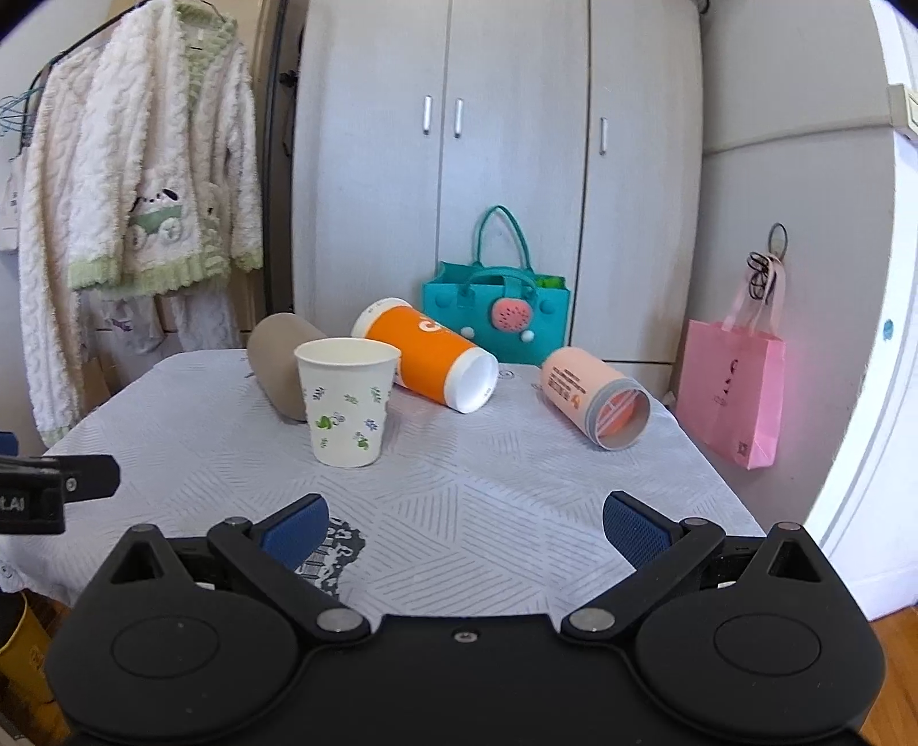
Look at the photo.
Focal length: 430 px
> Does nudging the pink cup near (x=594, y=393) toward the left edge of the picture mean closing in on the orange cup near (x=430, y=361) sideways?
Yes.
> In a mirrored copy of the camera image, which side of the orange cup near (x=430, y=361) would the tan cup near (x=276, y=364) appear on: left or right?
Right.
